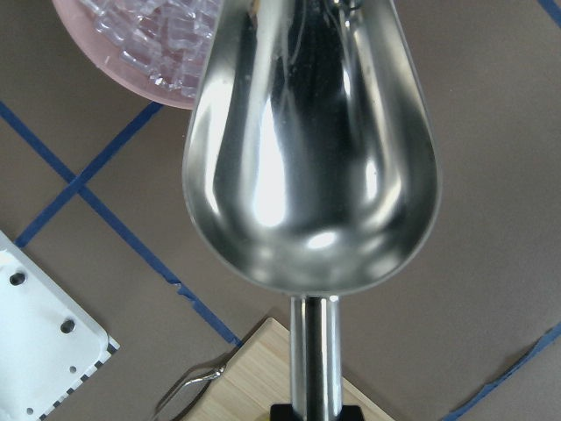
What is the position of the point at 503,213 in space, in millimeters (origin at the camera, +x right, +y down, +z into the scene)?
(196, 4, 357)

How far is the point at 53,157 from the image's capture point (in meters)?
0.354

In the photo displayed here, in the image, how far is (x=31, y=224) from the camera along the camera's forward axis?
361 millimetres

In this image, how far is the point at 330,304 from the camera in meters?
0.110

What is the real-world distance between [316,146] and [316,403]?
0.221 ft

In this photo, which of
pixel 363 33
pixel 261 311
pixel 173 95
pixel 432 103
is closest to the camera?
pixel 363 33

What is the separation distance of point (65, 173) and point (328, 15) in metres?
0.327

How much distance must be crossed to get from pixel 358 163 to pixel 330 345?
0.049 metres

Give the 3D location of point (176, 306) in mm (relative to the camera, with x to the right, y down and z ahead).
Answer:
(-96, 89, 370)

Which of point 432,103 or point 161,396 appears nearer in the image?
point 432,103

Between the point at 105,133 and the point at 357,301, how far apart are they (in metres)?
0.267

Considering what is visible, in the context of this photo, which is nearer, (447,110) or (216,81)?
(216,81)

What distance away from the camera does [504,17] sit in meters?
0.336

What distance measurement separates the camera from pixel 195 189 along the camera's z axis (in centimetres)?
11.5

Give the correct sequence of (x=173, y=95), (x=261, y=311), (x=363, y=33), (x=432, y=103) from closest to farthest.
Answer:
(x=363, y=33) → (x=173, y=95) → (x=432, y=103) → (x=261, y=311)

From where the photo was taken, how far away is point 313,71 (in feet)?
0.326

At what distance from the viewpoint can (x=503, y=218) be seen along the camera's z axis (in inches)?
14.09

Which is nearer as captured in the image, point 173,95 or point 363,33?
point 363,33

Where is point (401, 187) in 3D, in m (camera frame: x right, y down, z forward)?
(0.032, -0.006, 0.109)

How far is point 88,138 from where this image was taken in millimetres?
352

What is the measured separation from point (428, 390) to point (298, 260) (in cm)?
34.2

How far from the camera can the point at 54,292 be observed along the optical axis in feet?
1.176

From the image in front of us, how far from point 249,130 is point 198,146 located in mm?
19
